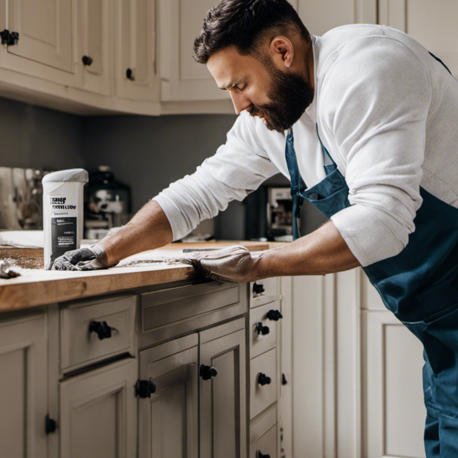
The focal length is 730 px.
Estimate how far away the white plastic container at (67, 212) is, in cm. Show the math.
Edge pixels: (48, 173), (49, 268)
Actual size ≈ 16.4 cm
Size in the image = √((49 − 48)² + (268 − 173)²) = 95 px
Distance from the camera = focal length × actual size ÷ size in the image = 730 × 16.4 ÷ 95 = 126.0 cm
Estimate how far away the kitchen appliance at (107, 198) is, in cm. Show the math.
Edge pixels: (102, 165), (101, 238)
Actual size ≈ 29.6 cm
Size in the image = √((102 − 101)² + (238 − 165)²) = 73 px
Distance from the camera = focal length × actual size ÷ size in the image = 730 × 29.6 ÷ 73 = 296.0 cm
